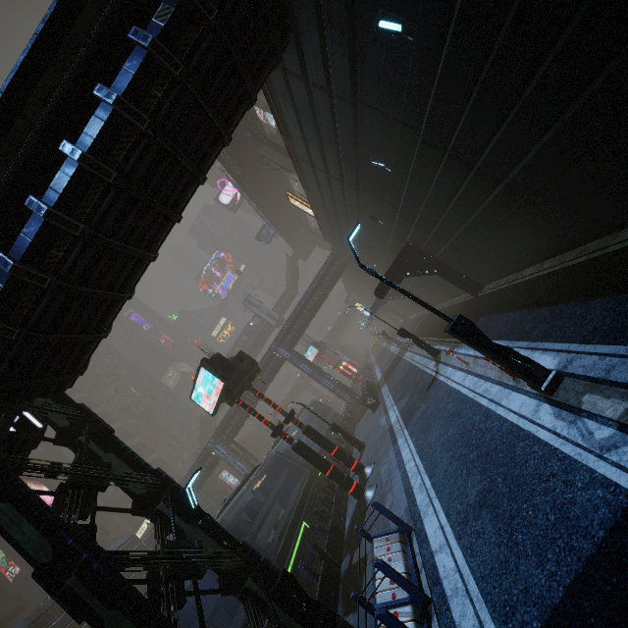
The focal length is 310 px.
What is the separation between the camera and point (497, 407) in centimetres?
844

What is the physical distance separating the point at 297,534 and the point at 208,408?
6930 millimetres

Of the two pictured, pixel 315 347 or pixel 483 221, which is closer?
pixel 483 221

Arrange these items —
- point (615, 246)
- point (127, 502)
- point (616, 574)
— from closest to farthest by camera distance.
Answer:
1. point (616, 574)
2. point (615, 246)
3. point (127, 502)

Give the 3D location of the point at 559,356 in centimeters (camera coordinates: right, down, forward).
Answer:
(573, 99, 732)

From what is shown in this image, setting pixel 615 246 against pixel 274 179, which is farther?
pixel 274 179

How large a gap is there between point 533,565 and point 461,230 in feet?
37.8

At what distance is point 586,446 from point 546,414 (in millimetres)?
1409

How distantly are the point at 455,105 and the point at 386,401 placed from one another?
19.3m

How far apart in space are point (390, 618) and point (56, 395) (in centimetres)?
993

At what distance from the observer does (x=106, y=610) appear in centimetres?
565

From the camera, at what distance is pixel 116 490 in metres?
66.4

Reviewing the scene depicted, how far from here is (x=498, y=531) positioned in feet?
19.0

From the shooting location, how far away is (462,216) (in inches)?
477

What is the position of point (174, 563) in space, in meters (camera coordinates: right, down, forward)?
(-3.01, 5.38, 6.77)

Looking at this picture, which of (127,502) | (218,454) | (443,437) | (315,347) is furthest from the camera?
(127,502)

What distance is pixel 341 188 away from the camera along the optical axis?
16891 millimetres

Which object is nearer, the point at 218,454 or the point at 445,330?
the point at 445,330

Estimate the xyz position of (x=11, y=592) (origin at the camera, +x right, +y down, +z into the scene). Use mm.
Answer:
(-35158, 32309, 36469)

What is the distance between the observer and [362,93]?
9.57m

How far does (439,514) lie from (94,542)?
764cm

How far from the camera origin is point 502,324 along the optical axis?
38.2ft

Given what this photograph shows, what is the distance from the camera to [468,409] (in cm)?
997
